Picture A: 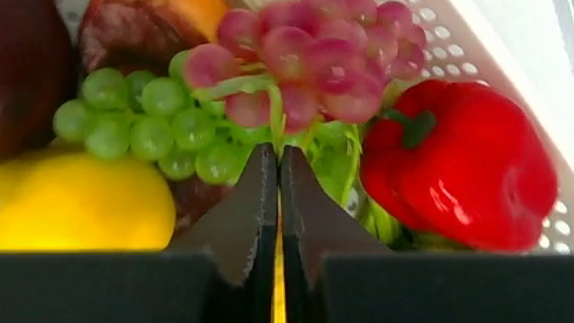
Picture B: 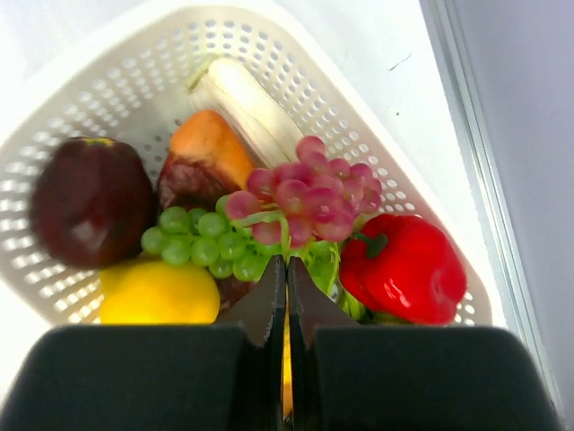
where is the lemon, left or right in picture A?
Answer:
left
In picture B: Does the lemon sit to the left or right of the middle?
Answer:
left
